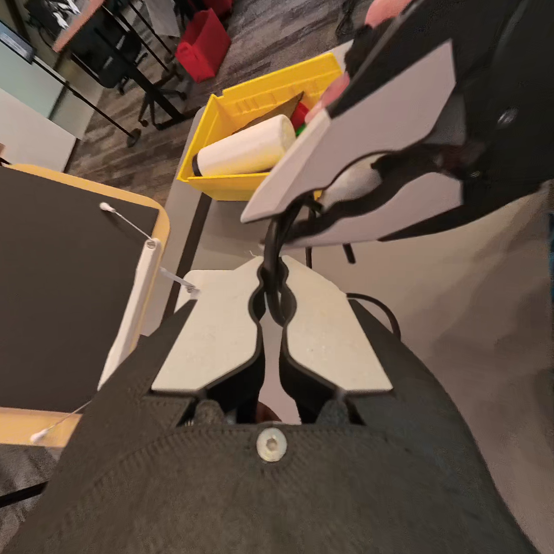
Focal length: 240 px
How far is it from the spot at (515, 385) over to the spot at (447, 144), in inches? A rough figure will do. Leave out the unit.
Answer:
11
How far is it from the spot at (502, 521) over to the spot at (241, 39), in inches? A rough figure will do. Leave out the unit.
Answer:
122
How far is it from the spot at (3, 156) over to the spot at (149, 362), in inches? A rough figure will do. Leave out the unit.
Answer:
195
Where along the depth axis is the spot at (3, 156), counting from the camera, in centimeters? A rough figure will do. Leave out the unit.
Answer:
311
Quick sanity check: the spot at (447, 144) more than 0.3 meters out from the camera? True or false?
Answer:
False
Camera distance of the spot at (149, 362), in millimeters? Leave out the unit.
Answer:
69
